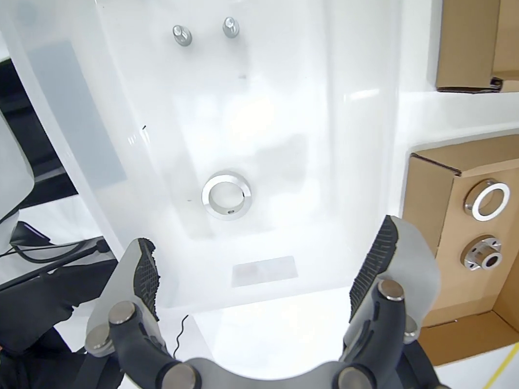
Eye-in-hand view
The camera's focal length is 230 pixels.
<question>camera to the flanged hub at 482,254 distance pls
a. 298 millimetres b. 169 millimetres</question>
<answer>a</answer>
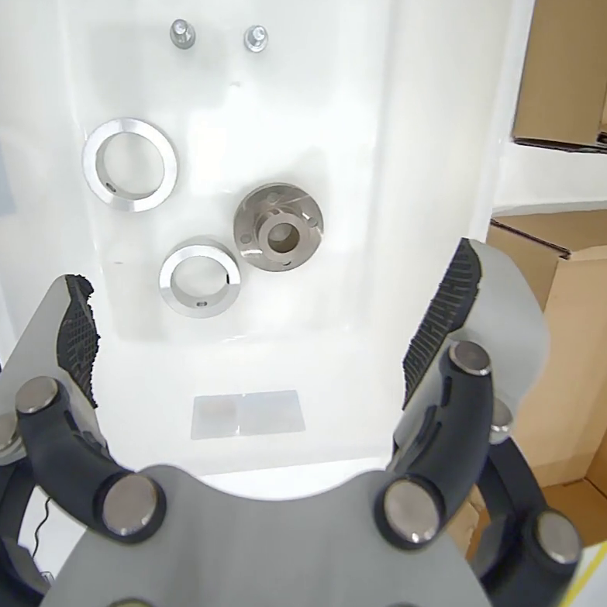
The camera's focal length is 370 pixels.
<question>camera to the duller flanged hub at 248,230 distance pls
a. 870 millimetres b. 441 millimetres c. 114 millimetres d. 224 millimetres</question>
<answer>d</answer>
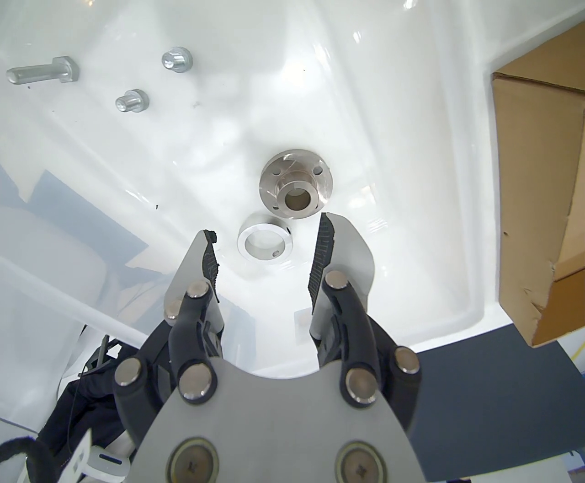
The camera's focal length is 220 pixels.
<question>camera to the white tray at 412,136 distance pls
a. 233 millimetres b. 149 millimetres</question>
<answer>b</answer>
